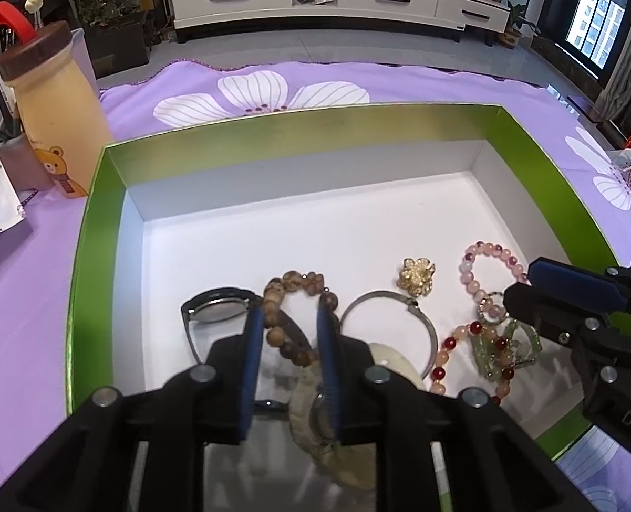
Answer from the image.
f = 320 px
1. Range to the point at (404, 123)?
approximately 19.2 cm
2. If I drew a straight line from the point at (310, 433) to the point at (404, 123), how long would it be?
approximately 18.4 cm
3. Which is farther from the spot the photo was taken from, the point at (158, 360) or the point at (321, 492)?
the point at (158, 360)
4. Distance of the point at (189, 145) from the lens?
approximately 16.3 cm
